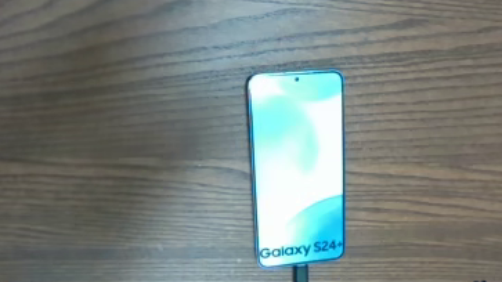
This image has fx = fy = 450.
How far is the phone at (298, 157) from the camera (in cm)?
36.8
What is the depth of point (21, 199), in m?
0.333
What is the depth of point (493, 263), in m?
0.420
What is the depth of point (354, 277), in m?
0.397
